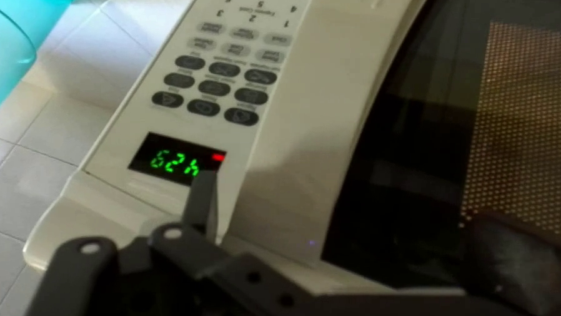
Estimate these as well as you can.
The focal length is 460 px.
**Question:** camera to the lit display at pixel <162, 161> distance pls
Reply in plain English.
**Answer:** Its depth is about 19.2 cm.

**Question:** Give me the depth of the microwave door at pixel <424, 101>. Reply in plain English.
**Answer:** 19.2 cm or so.

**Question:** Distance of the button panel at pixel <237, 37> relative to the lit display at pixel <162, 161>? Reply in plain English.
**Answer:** I get 7.7 cm.

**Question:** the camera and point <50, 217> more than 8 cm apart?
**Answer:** Yes

